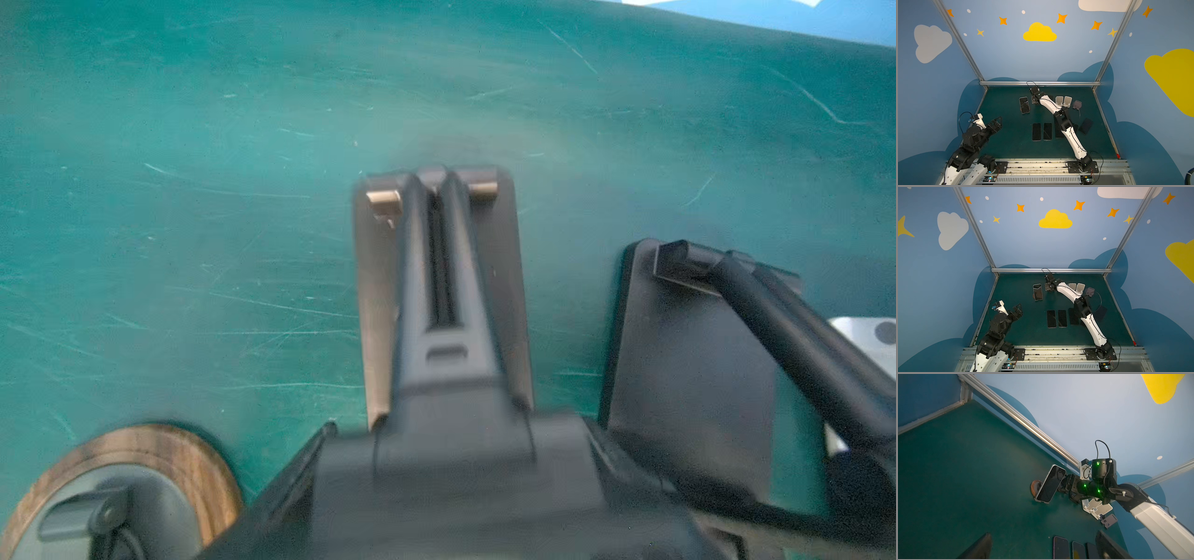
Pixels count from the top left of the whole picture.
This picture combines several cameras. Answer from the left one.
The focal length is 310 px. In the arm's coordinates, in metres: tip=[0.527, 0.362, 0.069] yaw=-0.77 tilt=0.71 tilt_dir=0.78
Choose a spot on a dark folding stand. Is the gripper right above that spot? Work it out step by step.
Dark folding stand: at (439, 290)
Spot straight below the gripper: (447, 416)
Gap right in the picture ≈ -0.003 m
Gap up in the picture ≈ 0.043 m
Picture right, in the arm's axes = (cos(yaw), sin(yaw)) = (cos(-0.77), sin(-0.77)) = (0.718, -0.696)
Picture up, in the arm's axes = (-sin(yaw), cos(yaw)) = (0.696, 0.718)
Move = gap right × picture right + gap up × picture up = -0.003 × (0.718, -0.696) + 0.043 × (0.696, 0.718) = (0.028, 0.033) m
Goal = tip + move = (0.527, 0.362) + (0.028, 0.033) = (0.555, 0.395) m
Length of the move = √(0.028² + 0.033²) = 0.043 m
Lined up (within 0.02 m)? 0.043 ≥ 0.02, so no
